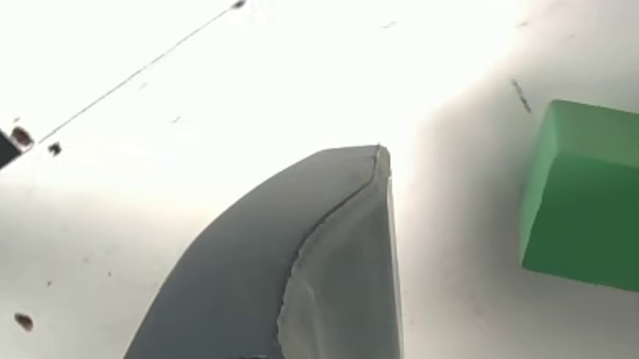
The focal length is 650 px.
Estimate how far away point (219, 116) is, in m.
0.23
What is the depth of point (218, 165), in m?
0.24
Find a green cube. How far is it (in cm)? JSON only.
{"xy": [611, 186], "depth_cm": 17.3}
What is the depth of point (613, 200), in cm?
17.5
